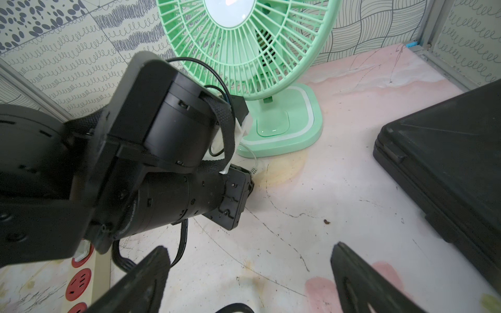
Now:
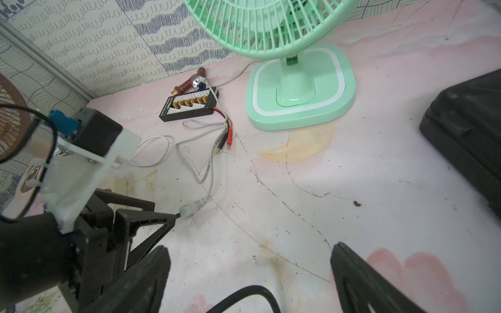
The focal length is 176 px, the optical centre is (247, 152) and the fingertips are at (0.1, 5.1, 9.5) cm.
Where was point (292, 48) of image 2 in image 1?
[265, 93]
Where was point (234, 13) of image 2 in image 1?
[217, 67]
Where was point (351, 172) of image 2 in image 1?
[321, 194]
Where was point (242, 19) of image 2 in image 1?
[224, 71]
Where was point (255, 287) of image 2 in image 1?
[238, 304]
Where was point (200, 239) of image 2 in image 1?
[186, 265]
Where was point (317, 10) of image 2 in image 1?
[285, 62]
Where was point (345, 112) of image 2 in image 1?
[315, 141]
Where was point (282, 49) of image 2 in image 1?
[256, 95]
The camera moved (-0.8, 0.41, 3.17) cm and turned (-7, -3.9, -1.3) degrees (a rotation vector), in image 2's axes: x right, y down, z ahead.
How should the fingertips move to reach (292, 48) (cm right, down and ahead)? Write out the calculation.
Match in image 1: (265, 93)
Lens distortion: small, but non-square pixels can throw off triangulation
Depth by eye: about 17.5 cm
Right of the camera: about 4.4 cm
Down from the camera: about -9.7 cm
From the fingertips = (right, down, depth) - fingertips = (4.4, -9.7, 17.5) - (0.1, 5.1, 9.5) = (4.3, -14.8, 8.0) cm
Between the fingers? no
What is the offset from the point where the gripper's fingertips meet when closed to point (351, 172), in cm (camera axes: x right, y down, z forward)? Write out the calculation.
Match in image 1: (321, 194)
Lens distortion: small
Corrected for the turn = (321, 194) rotated by (7, 3.9, 1.3) degrees = (333, 175)
Parallax in x = 333 - 351 = -18 px
Pixels from centre = 333 - 247 = 86 px
Depth = (focal length * move right - pixels from centre * move ahead) / parallax = (176 * (-0.8) - 86 * 3.17) / (-18) = (-140.8 - 272.62) / (-18) = -413.42 / (-18) = 23.0 cm
Right of the camera = (x - centre x) * depth / focal length = (351 - 247) * 23.0 / 176 = 13.6 cm
Down from the camera = (y - centre y) * depth / focal length = (172 - 152) * 23.0 / 176 = 2.6 cm
From the fingertips = (right, down, depth) - fingertips = (13.6, 2.6, 23.0) - (0.1, 5.1, 9.5) = (13.5, -2.5, 13.5) cm
Between the fingers? no
